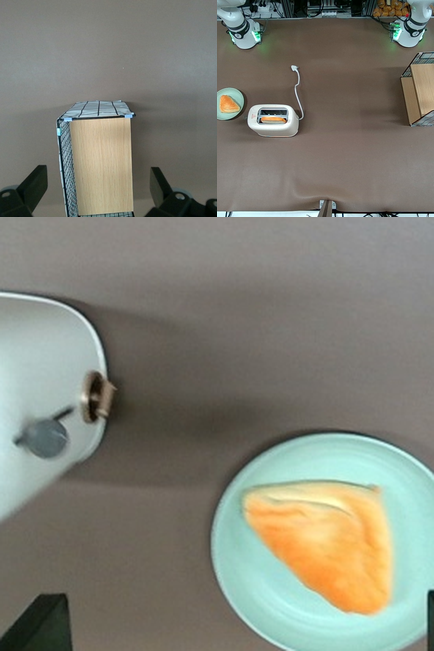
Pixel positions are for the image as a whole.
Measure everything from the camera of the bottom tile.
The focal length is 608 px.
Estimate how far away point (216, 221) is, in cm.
45.7
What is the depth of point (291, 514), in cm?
46.4
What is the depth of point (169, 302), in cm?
47.3
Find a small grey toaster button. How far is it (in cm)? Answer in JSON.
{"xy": [43, 439], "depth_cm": 34.7}
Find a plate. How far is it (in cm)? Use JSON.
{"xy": [412, 593], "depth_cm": 50.0}
